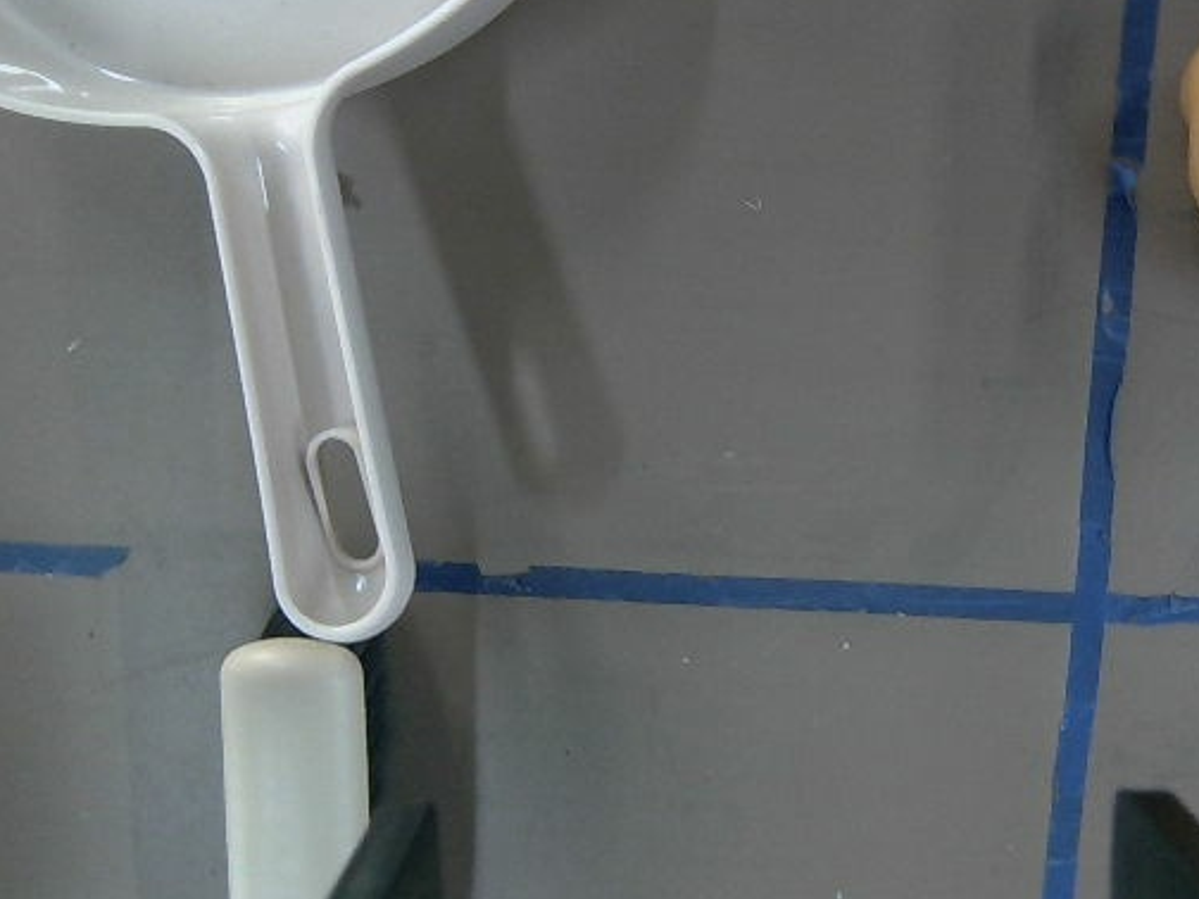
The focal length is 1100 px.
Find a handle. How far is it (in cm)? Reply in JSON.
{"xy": [308, 267], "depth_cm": 26.5}
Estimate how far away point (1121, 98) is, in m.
0.320
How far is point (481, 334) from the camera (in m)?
0.334
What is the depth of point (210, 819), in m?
0.361
